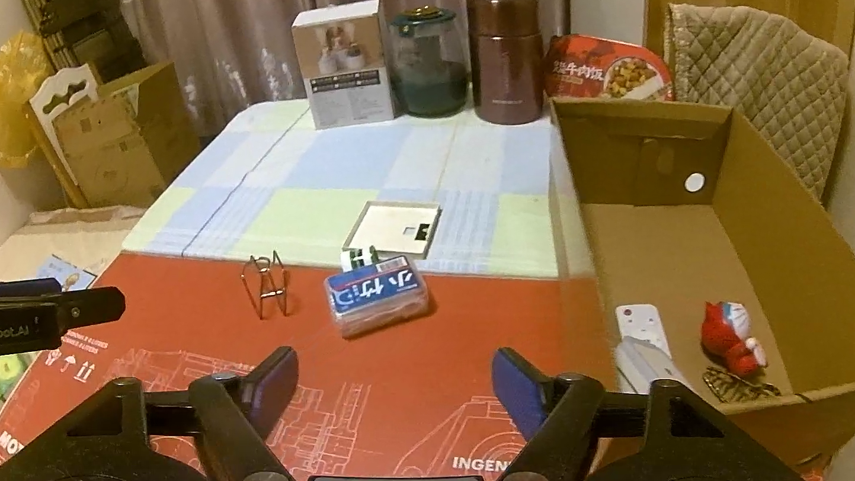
Q1. Would the checkered cloth at (279, 185) have to shift to the right or to the left to be centred horizontally in the shot?
(1) right
(2) left
A1. 1

Q2. To move the cardboard box at (128, 143) onto the spot where the checkered cloth at (279, 185) is, which way and how far in camera left/right, up/down and forward/back?
(1) 61.4 centimeters left / 22.3 centimeters up / 50.6 centimeters back
(2) 61.4 centimeters right / 22.3 centimeters up / 50.6 centimeters back
(3) 61.4 centimeters right / 22.3 centimeters down / 50.6 centimeters back
(4) 61.4 centimeters left / 22.3 centimeters down / 50.6 centimeters back
A2. 3

Q3. in the frame, does the cardboard box at (128, 143) sit left or right of the blue label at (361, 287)?
(1) right
(2) left
A3. 2

Q4. For moving the blue label to the checkered cloth at (279, 185), state the direction in the image: up or down.
(1) up
(2) down
A4. 1

